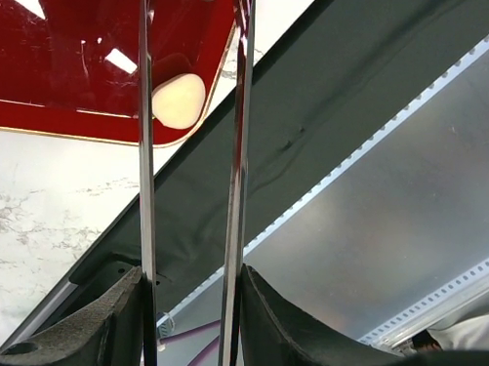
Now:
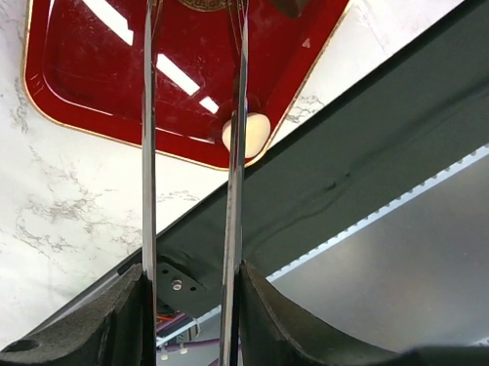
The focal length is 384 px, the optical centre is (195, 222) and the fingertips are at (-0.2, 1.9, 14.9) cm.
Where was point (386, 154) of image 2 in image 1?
[340, 101]
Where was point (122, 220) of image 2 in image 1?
[59, 222]
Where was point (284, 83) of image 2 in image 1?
[212, 32]
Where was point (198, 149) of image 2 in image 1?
[128, 128]
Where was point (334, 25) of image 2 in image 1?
out of view
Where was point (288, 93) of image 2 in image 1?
[218, 43]
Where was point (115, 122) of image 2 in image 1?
[18, 110]
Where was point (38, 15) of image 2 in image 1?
out of view
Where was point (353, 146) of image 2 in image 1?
[303, 97]
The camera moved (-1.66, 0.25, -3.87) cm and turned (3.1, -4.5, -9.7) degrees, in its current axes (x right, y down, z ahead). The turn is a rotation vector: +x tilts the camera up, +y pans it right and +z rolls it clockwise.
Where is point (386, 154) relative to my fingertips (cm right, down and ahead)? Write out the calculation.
Match in image 1: (340, 101)
Lens distortion: small
Without the rotation = (340, 101) rotated by (-3.1, 4.5, 9.7) degrees = (390, 149)
Shift in y = 149 - 154 = -5 px, too small to triangulate
Depth: about 30.8 cm
Right of the camera = (x - centre x) * depth / focal length = (386 - 195) * 30.8 / 384 = 15.3 cm
Down from the camera = (y - centre y) * depth / focal length = (154 - 222) * 30.8 / 384 = -5.5 cm
Offset = (right, down, depth) - fingertips = (15.3, -5.5, 30.8) - (-0.2, 1.9, 14.9) = (15.5, -7.4, 15.9) cm
Would the fingertips close on that exact spot? no
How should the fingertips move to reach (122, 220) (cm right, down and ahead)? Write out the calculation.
Match in image 1: (59, 222)
Lens distortion: small
Without the rotation = (59, 222) rotated by (-3.1, 4.5, 9.7) degrees = (92, 223)
Shift in x = 92 - 122 = -30 px
Pixels from centre = 92 - 195 = -103 px
Depth = (focal length * move right - pixels from centre * move ahead) / shift = (384 * (-1.66) - (-103) * (-3.87)) / (-30) = (-637.44 - 398.61) / (-30) = -1036.05 / (-30) = 34.5 cm
Right of the camera = (x - centre x) * depth / focal length = (122 - 195) * 34.5 / 384 = -6.6 cm
Down from the camera = (y - centre y) * depth / focal length = (220 - 222) * 34.5 / 384 = -0.2 cm
Offset = (right, down, depth) - fingertips = (-6.6, -0.2, 34.5) - (-0.2, 1.9, 14.9) = (-6.4, -2.1, 19.6) cm
Would the fingertips close on that exact spot? no
